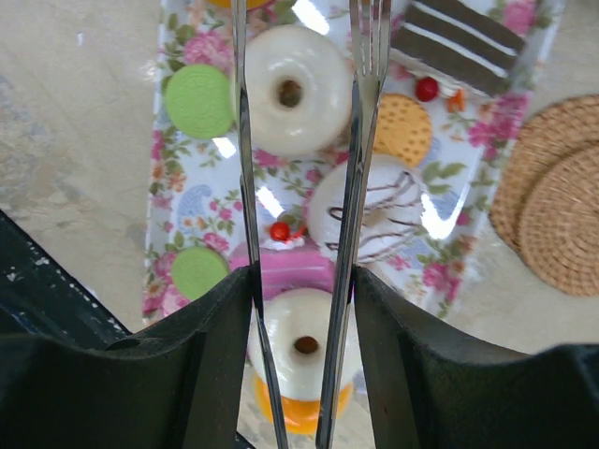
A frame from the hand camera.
From the camera, how far is the green macaron at pixel 199,100, in centimeters? Return JSON.
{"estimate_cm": 22.2}
Depth-wise, which is further back, the chocolate-drizzled donut at pixel 379,210 or the floral tray at pixel 202,179? Return JSON.
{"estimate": "floral tray"}
Distance between the chocolate-drizzled donut at pixel 379,210 and the green macaron at pixel 199,100 please
Measure in centimeters. Return JSON.
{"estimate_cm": 12.6}
what depth is the white-glazed donut at pixel 292,89 at
Measure in centimeters. Return JSON.
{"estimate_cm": 20.4}
Which is nearer in depth, the spot at 36,227 or the spot at 406,50? Return JSON.
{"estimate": "spot at 406,50"}
How far from the camera would you say the spot at 165,141 is, in centimeters? Return JSON.
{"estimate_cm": 23.7}
